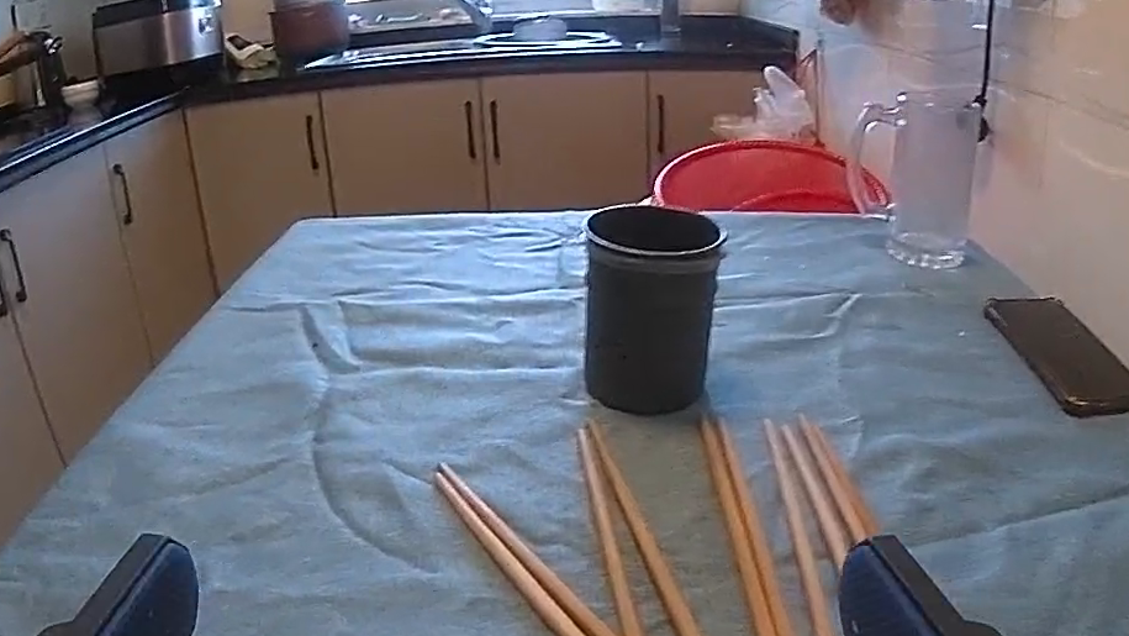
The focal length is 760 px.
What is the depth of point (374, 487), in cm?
37.4
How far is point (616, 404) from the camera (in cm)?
43.4
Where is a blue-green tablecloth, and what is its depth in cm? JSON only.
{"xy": [343, 389], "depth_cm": 46.2}
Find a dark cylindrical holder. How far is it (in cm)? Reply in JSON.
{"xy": [652, 309], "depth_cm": 40.0}
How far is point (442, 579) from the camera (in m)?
0.314
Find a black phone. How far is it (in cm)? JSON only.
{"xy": [1065, 355], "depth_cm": 44.1}
